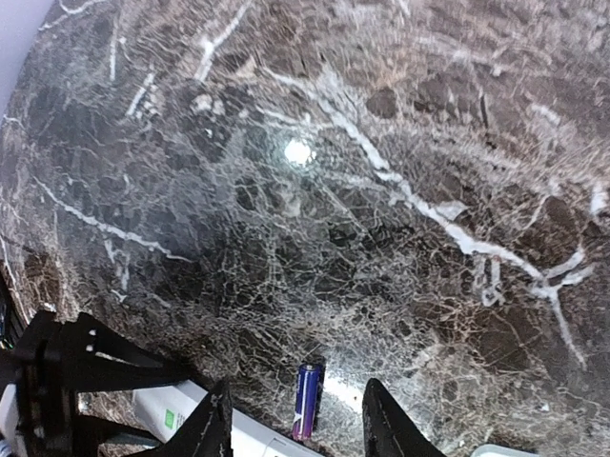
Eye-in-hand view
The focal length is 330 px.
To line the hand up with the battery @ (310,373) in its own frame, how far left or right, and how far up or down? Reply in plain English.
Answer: To center the battery @ (310,373) on the tool axis, the gripper moves 0.3 in right and 1.7 in down.
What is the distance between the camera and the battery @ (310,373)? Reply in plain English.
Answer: The camera sees the battery at a depth of 6.0 in.
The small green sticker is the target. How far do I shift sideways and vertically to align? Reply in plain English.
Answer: To point right at the small green sticker, I need to shift 3.2 in left and 3.6 in down.
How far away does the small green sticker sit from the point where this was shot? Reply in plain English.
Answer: From the lens, the small green sticker is about 6.8 in away.
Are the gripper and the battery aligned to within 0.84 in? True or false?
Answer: false
